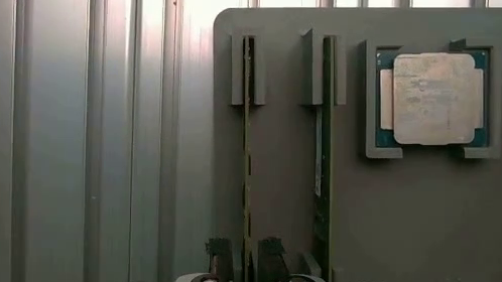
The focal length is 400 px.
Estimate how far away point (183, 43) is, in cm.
20.8
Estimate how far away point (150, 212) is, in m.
0.210
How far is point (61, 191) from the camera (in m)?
0.210
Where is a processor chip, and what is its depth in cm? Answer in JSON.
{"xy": [430, 99], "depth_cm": 18.6}
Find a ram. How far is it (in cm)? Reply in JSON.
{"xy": [247, 161], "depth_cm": 18.1}
